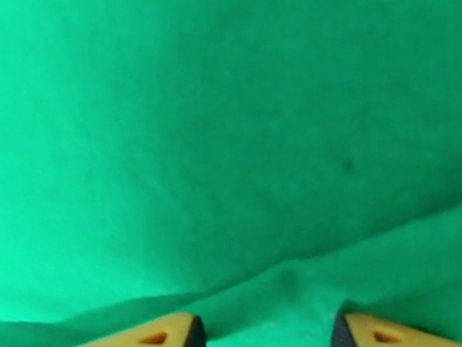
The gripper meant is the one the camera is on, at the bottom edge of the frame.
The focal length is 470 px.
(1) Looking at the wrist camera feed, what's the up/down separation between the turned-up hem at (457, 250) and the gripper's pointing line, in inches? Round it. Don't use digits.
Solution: one inch up
